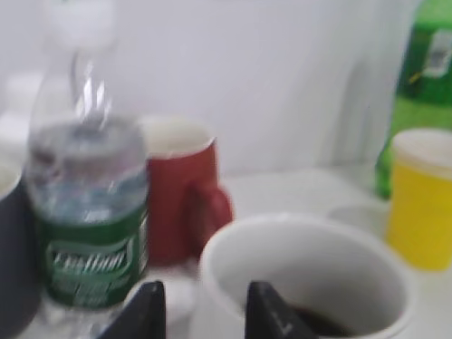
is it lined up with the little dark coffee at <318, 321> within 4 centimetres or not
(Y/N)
N.
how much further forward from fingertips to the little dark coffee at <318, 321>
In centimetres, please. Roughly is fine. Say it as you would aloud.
Eight centimetres.
